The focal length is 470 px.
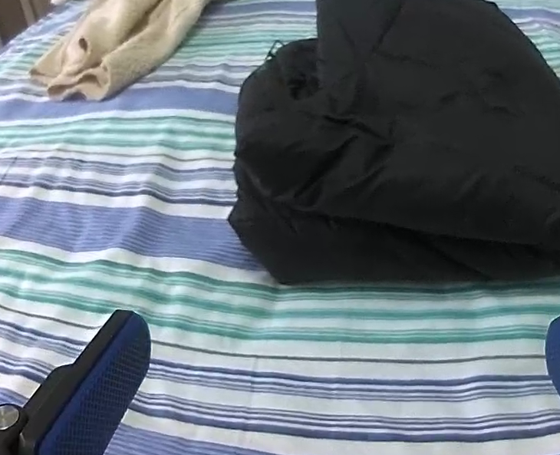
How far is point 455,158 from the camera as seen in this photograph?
0.879 ft

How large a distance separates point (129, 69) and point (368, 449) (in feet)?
1.804

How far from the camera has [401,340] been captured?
0.302 m

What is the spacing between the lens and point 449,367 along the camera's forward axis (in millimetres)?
282

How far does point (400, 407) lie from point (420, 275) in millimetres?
93

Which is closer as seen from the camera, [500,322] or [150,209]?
[500,322]

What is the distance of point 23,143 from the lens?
1.801ft

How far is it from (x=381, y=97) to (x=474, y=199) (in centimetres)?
9.7

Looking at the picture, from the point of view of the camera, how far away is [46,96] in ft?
2.060

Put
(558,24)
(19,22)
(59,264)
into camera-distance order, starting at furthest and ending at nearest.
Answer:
(19,22)
(558,24)
(59,264)

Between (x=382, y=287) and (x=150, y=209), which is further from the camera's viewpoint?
(x=150, y=209)

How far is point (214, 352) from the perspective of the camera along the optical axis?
0.320 meters

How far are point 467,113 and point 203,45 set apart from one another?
1.643 feet

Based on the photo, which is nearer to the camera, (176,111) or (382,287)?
(382,287)

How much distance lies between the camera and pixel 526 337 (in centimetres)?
28.2

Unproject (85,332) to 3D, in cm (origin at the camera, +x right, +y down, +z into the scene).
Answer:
(-15.6, 8.5, 35.1)

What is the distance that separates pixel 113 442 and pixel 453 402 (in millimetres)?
219

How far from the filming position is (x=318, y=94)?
320 mm

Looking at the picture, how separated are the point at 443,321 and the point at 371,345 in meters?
0.052

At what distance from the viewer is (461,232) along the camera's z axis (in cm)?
27.7

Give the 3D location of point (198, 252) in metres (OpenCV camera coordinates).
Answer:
(-0.068, 0.021, 0.389)

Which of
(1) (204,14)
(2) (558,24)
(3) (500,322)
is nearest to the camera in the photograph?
(3) (500,322)

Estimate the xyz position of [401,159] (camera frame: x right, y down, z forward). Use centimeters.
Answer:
(7.1, -3.9, 27.1)
